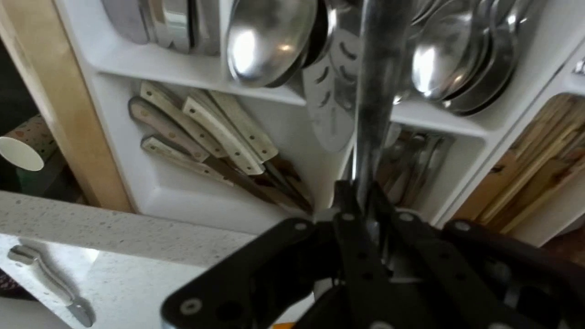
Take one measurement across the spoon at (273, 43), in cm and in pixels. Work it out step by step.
True span ≈ 5.8 cm
Edges: (227, 43), (306, 43)
Apparent span = 306 − 227 = 79 px
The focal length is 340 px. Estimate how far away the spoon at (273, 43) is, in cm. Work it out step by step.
Distance from the camera = focal length × true span / apparent span = 340 × 5.8 / 79 = 25.0 cm
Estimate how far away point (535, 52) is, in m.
0.236
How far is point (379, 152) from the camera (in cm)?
14.4
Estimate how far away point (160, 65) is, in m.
0.282
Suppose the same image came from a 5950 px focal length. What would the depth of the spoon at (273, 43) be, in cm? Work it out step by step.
Distance from the camera = focal length × true span / apparent span = 5950 × 5.8 / 79 = 436.8 cm
